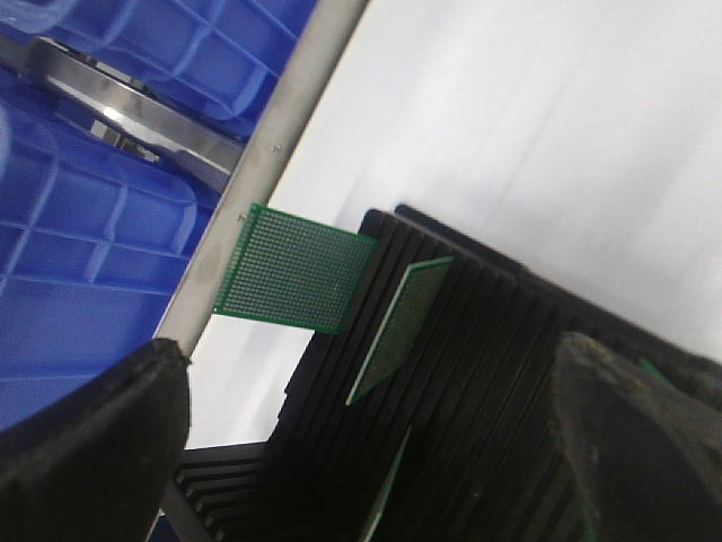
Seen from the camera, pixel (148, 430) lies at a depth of 89 mm.
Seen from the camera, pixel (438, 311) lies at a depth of 275 mm.
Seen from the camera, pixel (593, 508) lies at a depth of 92 mm.
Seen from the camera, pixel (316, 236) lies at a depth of 285 mm.
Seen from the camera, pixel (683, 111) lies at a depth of 262 mm.
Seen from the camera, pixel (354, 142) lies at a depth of 378 mm.
